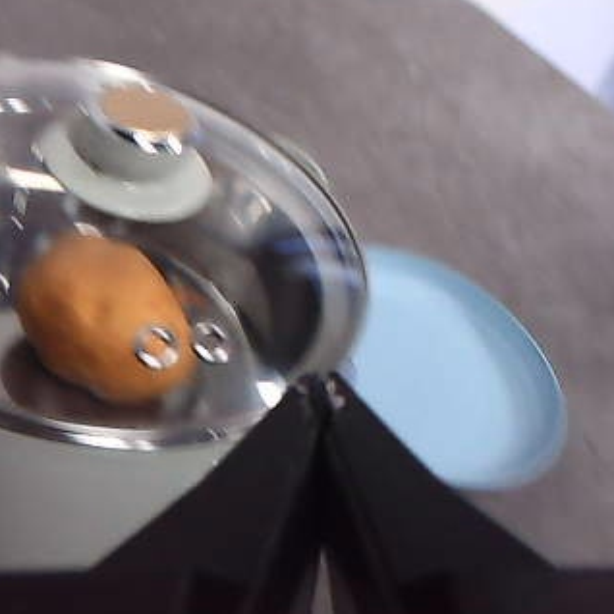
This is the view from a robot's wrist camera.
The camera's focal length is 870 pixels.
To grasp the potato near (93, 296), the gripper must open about 66 mm.
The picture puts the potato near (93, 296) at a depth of 393 mm.
